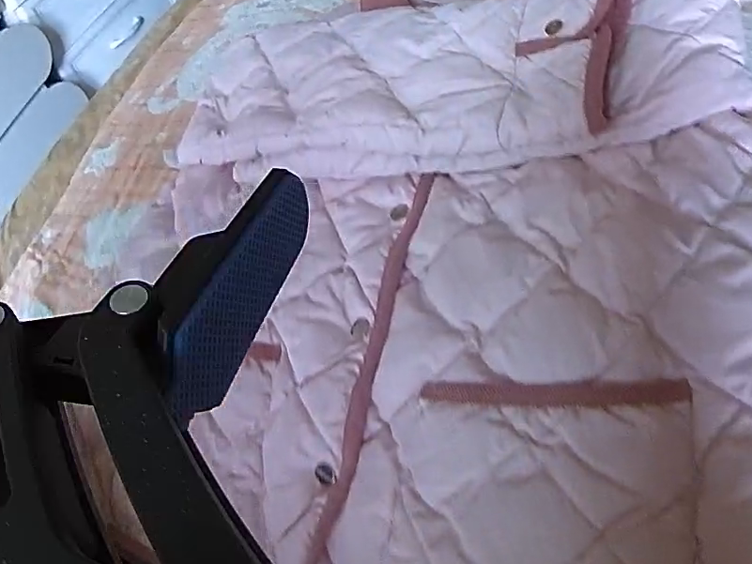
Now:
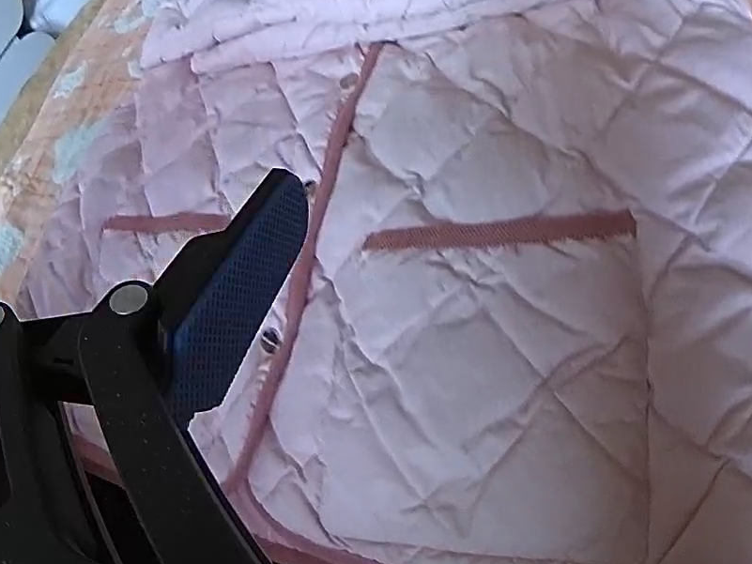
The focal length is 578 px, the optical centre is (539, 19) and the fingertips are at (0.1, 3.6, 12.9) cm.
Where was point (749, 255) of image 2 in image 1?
out of view
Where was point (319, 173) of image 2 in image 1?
[373, 313]
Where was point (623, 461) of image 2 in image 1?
out of view
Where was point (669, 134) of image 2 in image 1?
[729, 308]
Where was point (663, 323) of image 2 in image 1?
[713, 486]
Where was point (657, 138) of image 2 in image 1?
[716, 311]
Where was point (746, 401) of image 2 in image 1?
out of view
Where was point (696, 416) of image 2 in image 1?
out of view
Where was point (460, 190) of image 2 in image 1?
[519, 348]
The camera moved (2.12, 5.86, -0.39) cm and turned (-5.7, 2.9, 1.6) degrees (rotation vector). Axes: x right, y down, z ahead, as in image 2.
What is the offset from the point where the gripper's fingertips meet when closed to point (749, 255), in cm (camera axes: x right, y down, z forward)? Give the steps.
Match in image 1: out of view, so can't triangulate
Depth by eye ~ 20.9 cm
Right of the camera ~ 8.5 cm
Down from the camera ~ 9.6 cm
Offset = (right, down, depth) - fingertips = (8.5, 9.6, 20.9) - (0.1, 3.6, 12.9) = (8.4, 6.0, 8.0) cm
Is that point where the fingertips would close? no
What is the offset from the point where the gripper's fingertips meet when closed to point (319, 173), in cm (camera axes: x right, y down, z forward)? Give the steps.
Match in image 1: (373, 313)
Lens distortion: too large to triangulate
Depth by eye ~ 33.1 cm
Right of the camera ~ -13.6 cm
Down from the camera ~ 9.6 cm
Offset = (right, down, depth) - fingertips = (-13.6, 9.6, 33.1) - (0.1, 3.6, 12.9) = (-13.7, 6.0, 20.2) cm
Is that point where the fingertips would close? no
